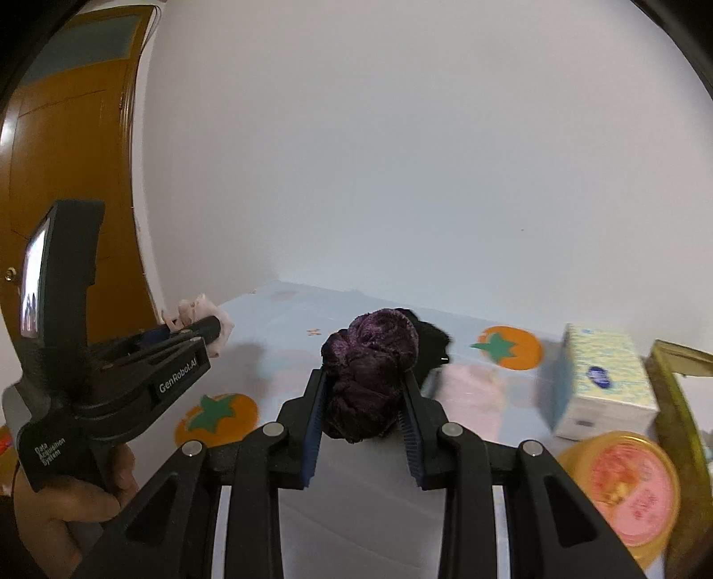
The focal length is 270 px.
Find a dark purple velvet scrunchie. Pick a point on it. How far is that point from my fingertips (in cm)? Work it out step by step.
Where the fingertips would meet: at (359, 381), depth ≈ 12.9 cm
Dark purple velvet scrunchie: at (367, 356), depth ≈ 10.5 cm
Ahead = object depth − fingertip depth = 10.5 − 12.9 = -2.4 cm
Right of the fingertips ≈ 0.3 cm
Down from the fingertips ≈ -1.7 cm
Total distance = √(ahead² + right² + down²) = √((-2.4)² + 0.3² + (-1.7)²) = 3.0 cm
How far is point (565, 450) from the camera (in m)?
0.15
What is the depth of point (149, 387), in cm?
8.4
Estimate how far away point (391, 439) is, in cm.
19.3
